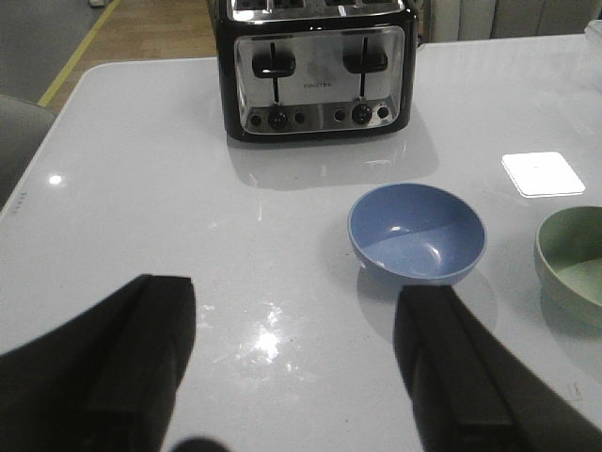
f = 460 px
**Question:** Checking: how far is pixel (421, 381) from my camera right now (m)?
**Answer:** 0.091 m

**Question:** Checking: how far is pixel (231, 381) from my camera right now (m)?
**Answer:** 0.408 m

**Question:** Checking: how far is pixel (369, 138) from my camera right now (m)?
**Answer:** 0.676 m

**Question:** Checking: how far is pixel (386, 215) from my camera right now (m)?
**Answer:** 0.518 m

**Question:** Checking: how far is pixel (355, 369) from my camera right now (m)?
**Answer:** 0.411 m

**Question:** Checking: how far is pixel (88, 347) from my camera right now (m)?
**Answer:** 0.080 m

